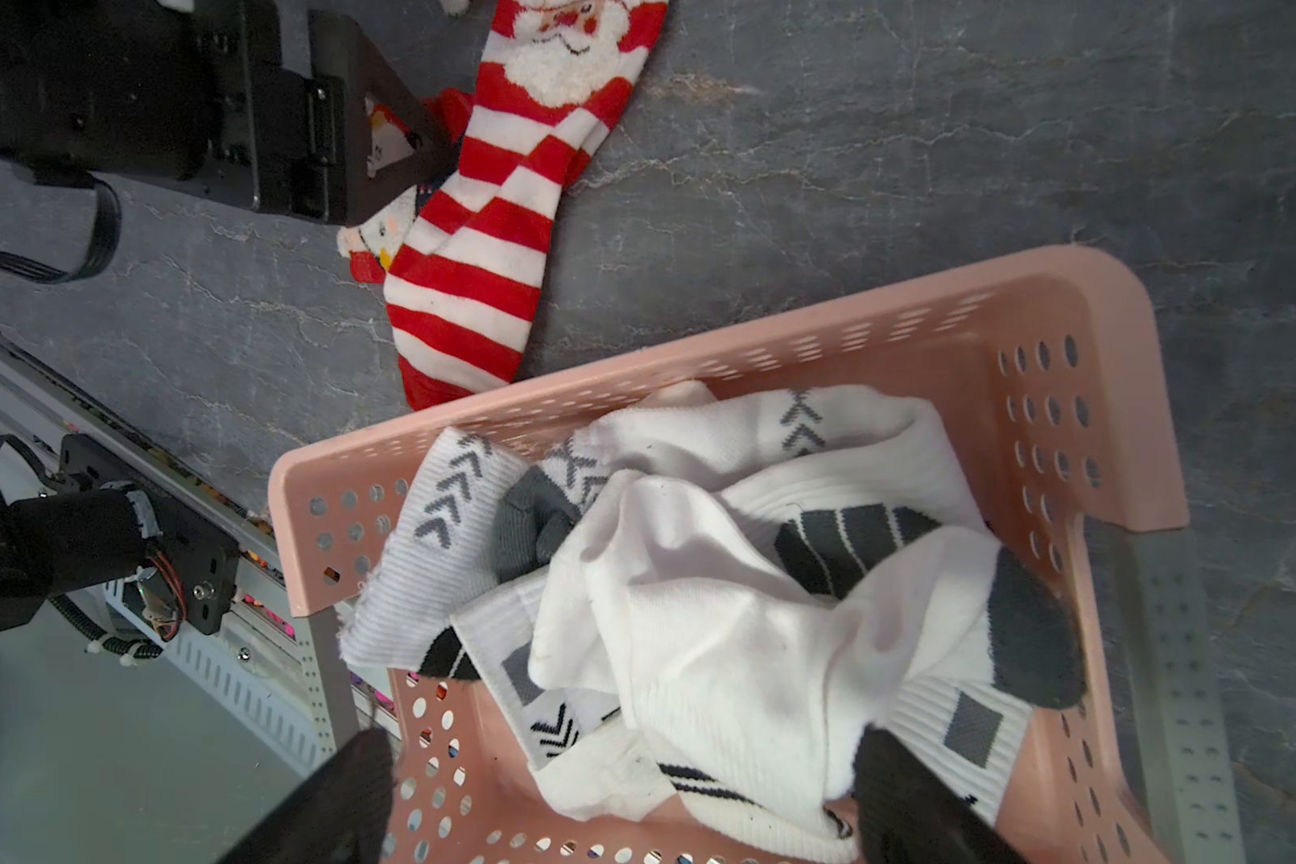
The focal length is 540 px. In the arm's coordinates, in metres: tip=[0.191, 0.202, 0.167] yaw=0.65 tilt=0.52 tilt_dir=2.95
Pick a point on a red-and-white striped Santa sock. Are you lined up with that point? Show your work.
Red-and-white striped Santa sock: pixel (501, 232)
Where the gripper would land: (710, 610)
Offset right in the image ≈ -0.110 m
Offset up in the image ≈ 0.134 m
Image right, in the arm's axes = (cos(yaw), sin(yaw)) = (cos(0.65), sin(0.65)) = (0.796, 0.605)
Image up, in the arm's axes = (-sin(yaw), cos(yaw)) = (-0.605, 0.796)
Move = offset right × image right + offset up × image up = -0.110 × (0.796, 0.605) + 0.134 × (-0.605, 0.796) = (-0.169, 0.040) m
New position = tip + move = (0.191, 0.202) + (-0.169, 0.040) = (0.022, 0.242) m
Distance to move = √((-0.169)² + 0.040²) = 0.174 m
Lined up (within 0.02 m)? 0.174 ≥ 0.02, so no
